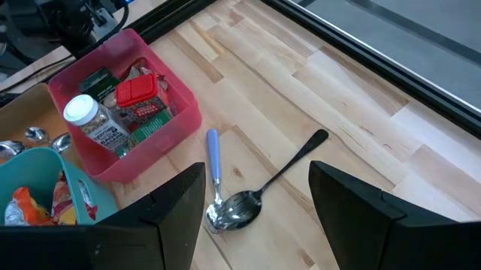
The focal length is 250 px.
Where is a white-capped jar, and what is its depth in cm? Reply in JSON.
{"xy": [86, 113], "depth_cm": 33.6}
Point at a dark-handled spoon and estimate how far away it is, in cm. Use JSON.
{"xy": [237, 211], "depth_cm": 32.3}
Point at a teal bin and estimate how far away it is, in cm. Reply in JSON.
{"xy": [31, 171], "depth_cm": 32.5}
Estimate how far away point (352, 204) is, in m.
0.078
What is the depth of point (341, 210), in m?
0.084
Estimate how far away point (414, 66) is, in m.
1.397
